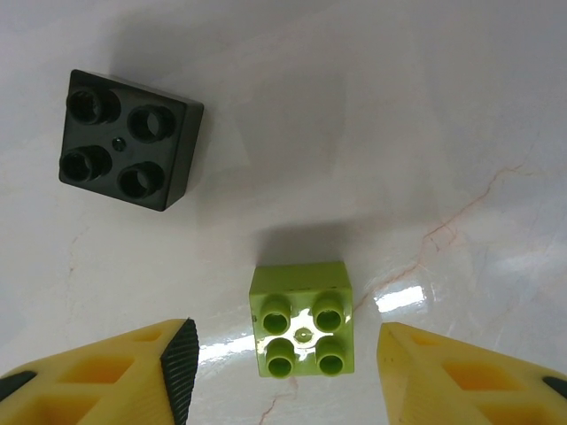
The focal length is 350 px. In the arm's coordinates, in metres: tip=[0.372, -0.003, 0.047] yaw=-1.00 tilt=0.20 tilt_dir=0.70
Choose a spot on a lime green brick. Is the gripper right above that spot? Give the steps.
Lime green brick: pixel (299, 301)
Where the gripper would land: (287, 315)
Offset right in the picture ≈ 0.004 m
Offset up in the picture ≈ 0.004 m
Picture right, in the arm's axes = (cos(yaw), sin(yaw)) = (cos(-1.00), sin(-1.00)) = (0.540, -0.841)
Picture up, in the arm's axes = (-sin(yaw), cos(yaw)) = (0.841, 0.540)
Move = offset right × picture right + offset up × picture up = 0.004 × (0.540, -0.841) + 0.004 × (0.841, 0.540) = (0.006, -0.001) m
New position = tip + move = (0.372, -0.003) + (0.006, -0.001) = (0.378, -0.004) m
Distance to move = √(0.006² + (-0.001)²) = 0.006 m
Lined up (within 0.02 m)? 0.006 < 0.02, so yes
